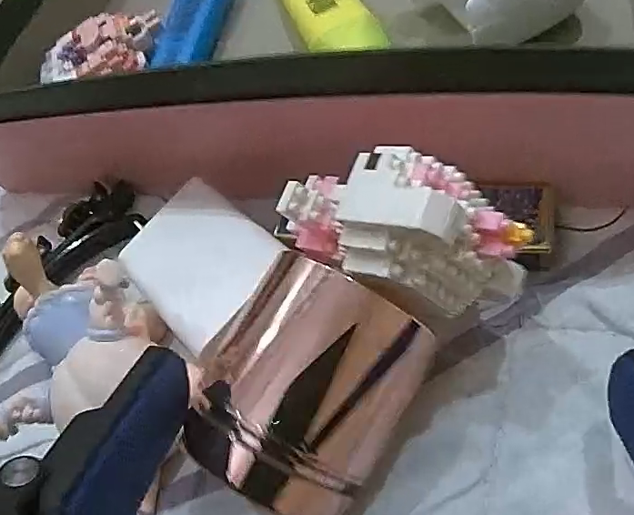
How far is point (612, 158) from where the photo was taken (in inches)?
5.07

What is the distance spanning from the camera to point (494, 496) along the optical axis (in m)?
0.122

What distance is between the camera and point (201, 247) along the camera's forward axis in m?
0.162

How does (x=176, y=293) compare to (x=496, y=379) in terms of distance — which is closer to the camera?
(x=496, y=379)

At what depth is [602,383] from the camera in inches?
4.93

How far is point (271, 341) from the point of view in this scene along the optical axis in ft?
0.395

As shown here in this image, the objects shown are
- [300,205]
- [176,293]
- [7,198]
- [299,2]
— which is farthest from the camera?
[7,198]

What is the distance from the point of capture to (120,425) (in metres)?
0.089

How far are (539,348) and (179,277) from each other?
0.330 feet

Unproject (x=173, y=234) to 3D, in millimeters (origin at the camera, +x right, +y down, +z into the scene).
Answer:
(-44, -6, 168)

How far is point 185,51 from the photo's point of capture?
21.3 cm

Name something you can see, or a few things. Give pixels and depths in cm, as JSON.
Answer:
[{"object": "brick swan", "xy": [420, 230], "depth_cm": 10.4}, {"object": "pink box", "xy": [352, 135], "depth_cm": 14.6}, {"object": "yellow highlighter", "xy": [327, 3], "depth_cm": 19.5}, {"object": "shiny pink tin", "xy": [306, 380], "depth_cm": 11.5}, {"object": "blue case", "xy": [199, 5], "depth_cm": 22.3}, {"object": "small brick model", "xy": [99, 44], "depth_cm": 22.0}]

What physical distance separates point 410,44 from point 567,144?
88 mm

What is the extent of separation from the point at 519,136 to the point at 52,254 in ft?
0.541

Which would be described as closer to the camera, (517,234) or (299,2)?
(517,234)

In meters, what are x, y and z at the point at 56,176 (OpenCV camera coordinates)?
(-0.106, -0.030, 0.209)

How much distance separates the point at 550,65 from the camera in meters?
0.110
